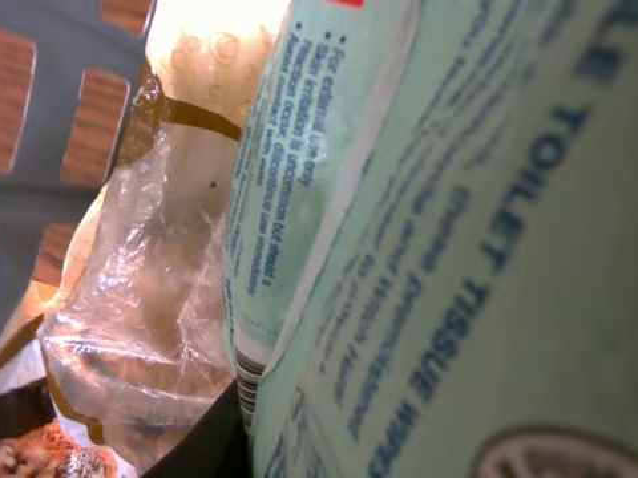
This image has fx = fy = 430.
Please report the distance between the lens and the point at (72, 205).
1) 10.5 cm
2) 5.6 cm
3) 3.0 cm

1)

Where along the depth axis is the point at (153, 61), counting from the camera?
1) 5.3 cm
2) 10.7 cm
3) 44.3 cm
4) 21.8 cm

2)

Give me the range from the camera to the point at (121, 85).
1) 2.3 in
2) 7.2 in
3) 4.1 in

3)

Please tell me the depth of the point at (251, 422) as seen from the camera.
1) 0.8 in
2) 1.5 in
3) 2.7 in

3)

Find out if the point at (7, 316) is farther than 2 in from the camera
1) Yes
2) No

1)

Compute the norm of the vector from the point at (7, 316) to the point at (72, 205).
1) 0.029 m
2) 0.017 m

1)

